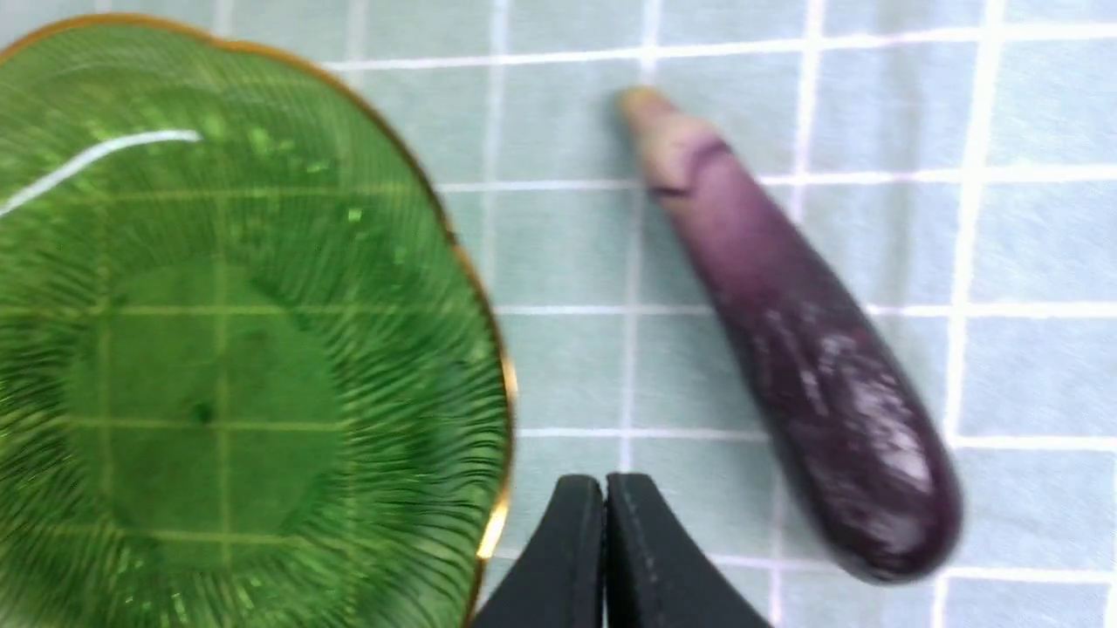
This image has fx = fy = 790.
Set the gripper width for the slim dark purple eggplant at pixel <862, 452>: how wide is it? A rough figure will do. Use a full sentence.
The estimated width of the slim dark purple eggplant at pixel <862, 452> is 3 centimeters.
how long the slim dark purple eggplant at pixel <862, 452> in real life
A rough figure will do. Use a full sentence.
Taking its longest dimension, the slim dark purple eggplant at pixel <862, 452> measures about 14 centimeters.
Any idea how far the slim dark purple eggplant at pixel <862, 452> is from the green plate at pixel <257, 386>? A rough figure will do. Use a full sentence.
The distance from the slim dark purple eggplant at pixel <862, 452> to the green plate at pixel <257, 386> is 19 centimeters.
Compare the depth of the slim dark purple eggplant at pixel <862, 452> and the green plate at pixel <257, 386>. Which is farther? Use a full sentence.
Seen from the camera, of the slim dark purple eggplant at pixel <862, 452> and the green plate at pixel <257, 386> the further one is the green plate.
